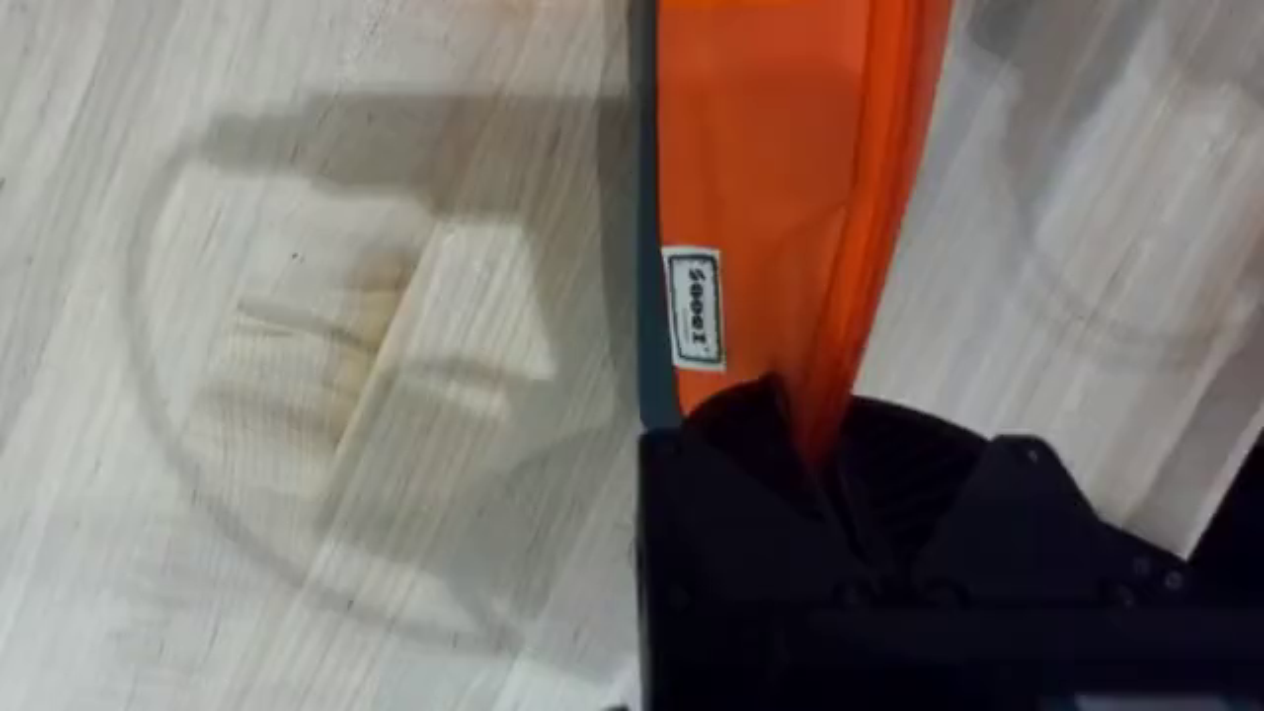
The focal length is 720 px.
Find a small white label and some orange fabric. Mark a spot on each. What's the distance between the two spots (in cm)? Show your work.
Small white label: pixel (690, 307), depth ≈ 20.6 cm
Orange fabric: pixel (761, 198), depth ≈ 18.8 cm
Offset in the image plane ≈ 3.2 cm
Depth offset = 20.6 - 18.8 = 1.8 cm
Straight-line distance = √(offset in the image plane² + depth offset²) = √(3.2² + 1.8²) = 3.7 cm
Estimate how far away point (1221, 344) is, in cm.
31.0
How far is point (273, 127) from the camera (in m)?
0.226
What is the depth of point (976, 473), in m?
0.156
